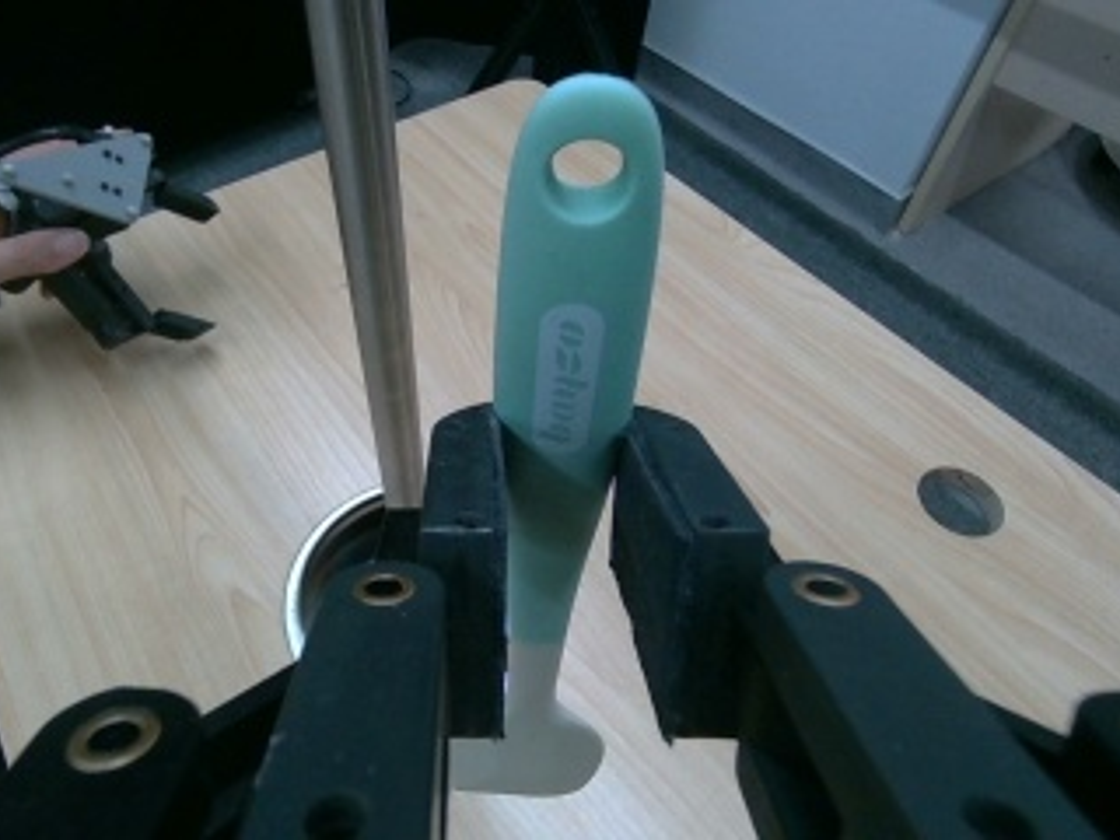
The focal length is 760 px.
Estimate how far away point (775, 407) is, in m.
0.504
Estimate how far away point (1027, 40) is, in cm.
122.8
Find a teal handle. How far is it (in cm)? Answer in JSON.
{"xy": [579, 257], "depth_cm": 8.4}
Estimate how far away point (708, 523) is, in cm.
7.7
